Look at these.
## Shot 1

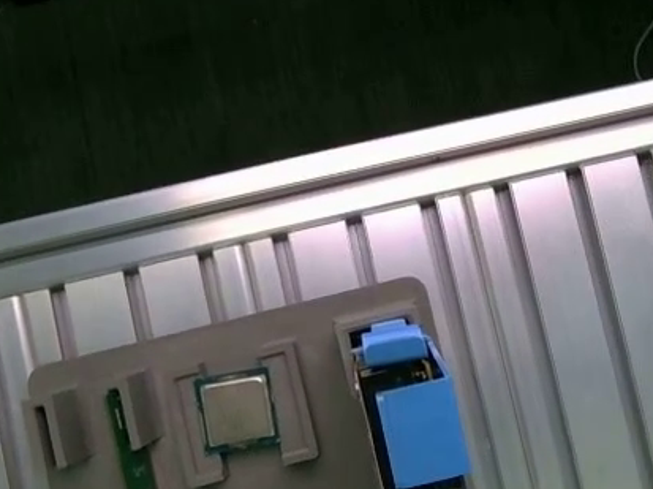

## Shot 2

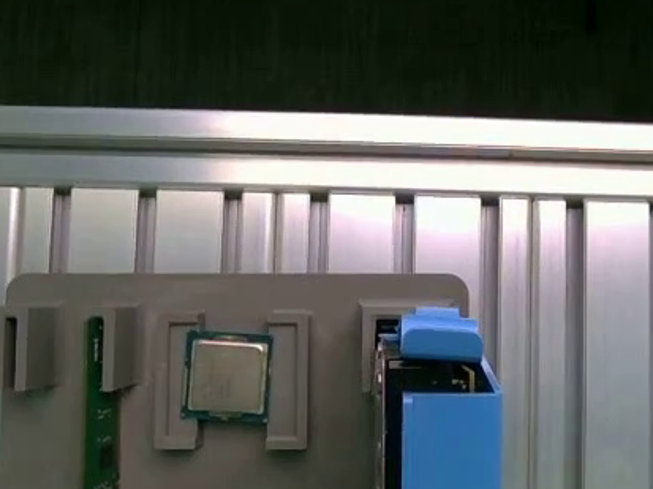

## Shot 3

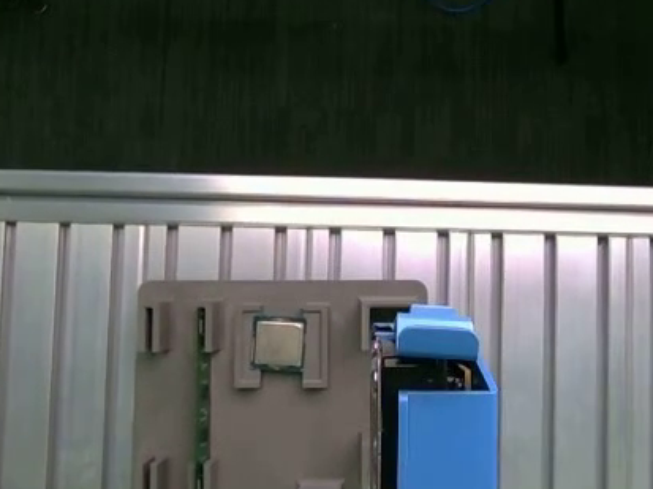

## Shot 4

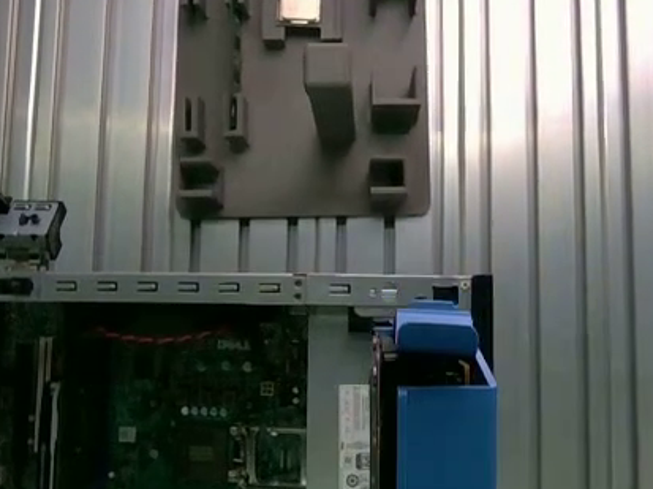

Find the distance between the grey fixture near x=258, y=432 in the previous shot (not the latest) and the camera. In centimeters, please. 44.3 cm
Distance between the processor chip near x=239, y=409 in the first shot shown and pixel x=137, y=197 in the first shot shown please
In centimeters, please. 12.3 cm
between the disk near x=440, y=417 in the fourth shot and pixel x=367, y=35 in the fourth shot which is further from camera pixel x=367, y=35 in the fourth shot
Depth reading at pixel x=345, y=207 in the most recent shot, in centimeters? 51.1 cm
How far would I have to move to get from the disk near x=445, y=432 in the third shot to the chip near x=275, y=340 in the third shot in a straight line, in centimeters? 32.3 cm
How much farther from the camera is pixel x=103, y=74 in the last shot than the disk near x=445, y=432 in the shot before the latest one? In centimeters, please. 42.2 cm
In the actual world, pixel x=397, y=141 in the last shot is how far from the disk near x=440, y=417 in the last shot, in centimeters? 41.1 cm
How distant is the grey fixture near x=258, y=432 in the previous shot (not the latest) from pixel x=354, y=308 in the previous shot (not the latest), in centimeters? 11.1 cm
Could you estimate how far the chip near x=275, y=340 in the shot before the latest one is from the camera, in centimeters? 43.7 cm
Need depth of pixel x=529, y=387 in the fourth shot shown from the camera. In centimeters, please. 49.1 cm
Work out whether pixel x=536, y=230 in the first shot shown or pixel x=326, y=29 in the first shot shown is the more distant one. pixel x=326, y=29 in the first shot shown
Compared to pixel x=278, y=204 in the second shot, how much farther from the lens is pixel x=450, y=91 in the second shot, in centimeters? 82.4 cm
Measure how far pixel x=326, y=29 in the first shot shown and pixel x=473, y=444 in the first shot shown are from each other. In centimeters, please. 101.2 cm
